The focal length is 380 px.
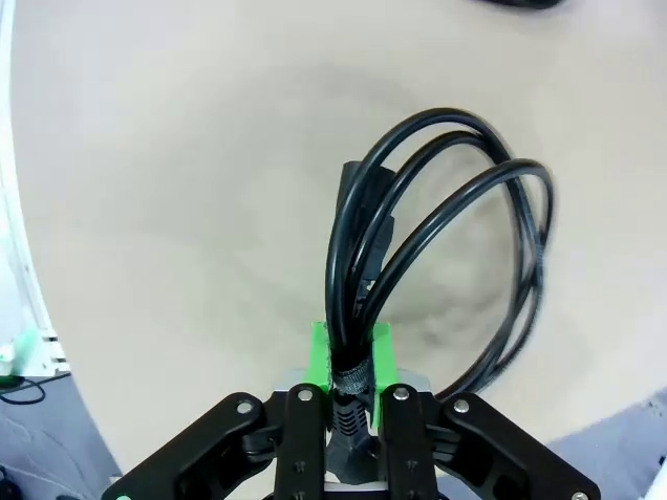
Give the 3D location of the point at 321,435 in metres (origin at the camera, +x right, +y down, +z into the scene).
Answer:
(-0.003, 0.047, 0.088)

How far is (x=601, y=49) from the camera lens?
19.4cm

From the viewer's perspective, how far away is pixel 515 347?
233 millimetres

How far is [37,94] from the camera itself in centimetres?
18.0

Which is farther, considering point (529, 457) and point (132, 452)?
point (132, 452)

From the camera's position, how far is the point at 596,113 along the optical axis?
0.678ft

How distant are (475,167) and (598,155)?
101 millimetres

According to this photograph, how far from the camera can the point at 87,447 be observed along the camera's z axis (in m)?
1.33

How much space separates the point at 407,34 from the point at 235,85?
0.10 metres

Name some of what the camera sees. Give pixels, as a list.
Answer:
- coiled black cable [439,240]

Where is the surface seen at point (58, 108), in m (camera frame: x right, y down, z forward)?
(-0.175, -0.091, 0.184)

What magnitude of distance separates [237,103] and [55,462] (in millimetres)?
2166

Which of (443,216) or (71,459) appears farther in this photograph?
(71,459)

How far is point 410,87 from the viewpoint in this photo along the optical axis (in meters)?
0.20

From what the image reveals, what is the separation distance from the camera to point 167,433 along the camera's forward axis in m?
0.25

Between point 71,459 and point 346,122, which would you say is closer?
point 346,122

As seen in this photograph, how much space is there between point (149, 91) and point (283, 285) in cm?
14.1

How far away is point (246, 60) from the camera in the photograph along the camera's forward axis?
18.9cm
